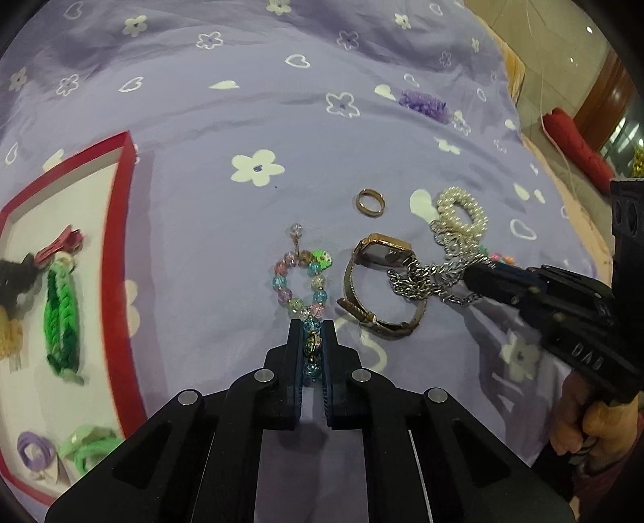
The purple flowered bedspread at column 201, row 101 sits 21 centimeters from the camera.
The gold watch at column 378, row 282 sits 15 centimeters from the camera.
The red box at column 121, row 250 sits 13 centimeters from the camera.
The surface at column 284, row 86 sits 24 centimeters from the camera.
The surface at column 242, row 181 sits 17 centimeters from the camera.
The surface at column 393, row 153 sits 22 centimeters from the camera.
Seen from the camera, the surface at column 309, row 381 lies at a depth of 11 centimeters.
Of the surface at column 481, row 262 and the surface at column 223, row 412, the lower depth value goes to the surface at column 223, row 412.
